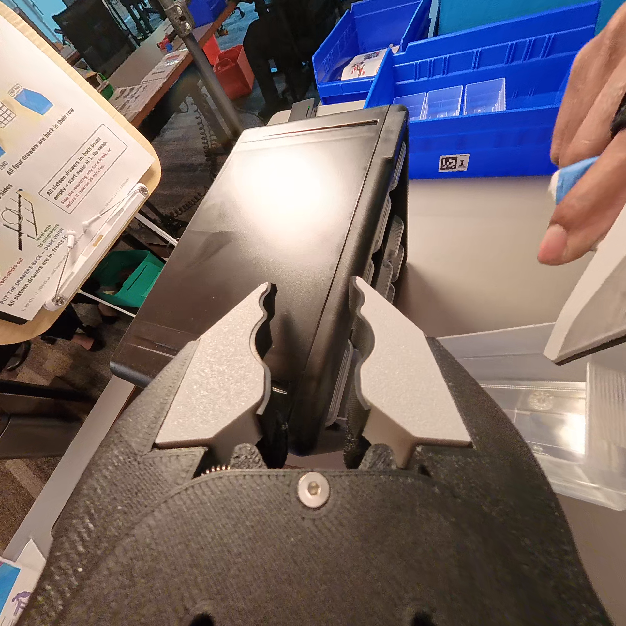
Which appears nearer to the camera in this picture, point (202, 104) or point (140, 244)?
point (140, 244)

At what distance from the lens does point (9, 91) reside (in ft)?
0.949

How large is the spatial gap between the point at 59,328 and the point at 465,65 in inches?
86.70

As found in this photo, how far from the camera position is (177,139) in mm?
2835

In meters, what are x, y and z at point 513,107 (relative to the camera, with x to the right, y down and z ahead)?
(0.345, -0.352, 0.451)

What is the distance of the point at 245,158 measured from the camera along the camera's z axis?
0.785 ft

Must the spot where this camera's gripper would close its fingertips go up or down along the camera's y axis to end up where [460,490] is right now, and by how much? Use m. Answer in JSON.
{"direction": "down", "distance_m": 0.052}

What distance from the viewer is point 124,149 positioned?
1.237ft

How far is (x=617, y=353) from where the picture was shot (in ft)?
0.305

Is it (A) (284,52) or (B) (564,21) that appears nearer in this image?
(B) (564,21)

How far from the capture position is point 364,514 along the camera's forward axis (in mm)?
47

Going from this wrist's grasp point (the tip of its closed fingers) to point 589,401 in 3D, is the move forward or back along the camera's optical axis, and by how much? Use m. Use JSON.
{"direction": "back", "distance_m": 0.061}

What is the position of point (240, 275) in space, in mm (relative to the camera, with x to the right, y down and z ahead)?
(-50, -26, 181)

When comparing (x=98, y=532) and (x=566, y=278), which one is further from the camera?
(x=566, y=278)

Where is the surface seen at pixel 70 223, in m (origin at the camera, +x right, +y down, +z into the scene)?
(-0.319, -0.118, 0.346)

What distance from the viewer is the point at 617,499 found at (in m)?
0.082

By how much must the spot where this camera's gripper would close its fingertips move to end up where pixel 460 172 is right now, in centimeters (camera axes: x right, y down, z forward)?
(23.3, -20.6, 26.4)

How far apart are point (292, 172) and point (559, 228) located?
0.175 metres

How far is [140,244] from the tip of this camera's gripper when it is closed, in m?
2.108

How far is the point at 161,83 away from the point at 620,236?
202.8 cm

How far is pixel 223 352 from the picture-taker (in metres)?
0.088

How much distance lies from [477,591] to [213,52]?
176.04 inches

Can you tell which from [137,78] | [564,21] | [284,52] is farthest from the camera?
[284,52]

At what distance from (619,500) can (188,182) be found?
2.881 metres

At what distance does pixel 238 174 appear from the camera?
23.4cm

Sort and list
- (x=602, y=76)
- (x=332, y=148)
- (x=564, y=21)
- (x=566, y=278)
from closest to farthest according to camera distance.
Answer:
(x=602, y=76)
(x=332, y=148)
(x=566, y=278)
(x=564, y=21)

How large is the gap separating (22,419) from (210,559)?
2.021 meters
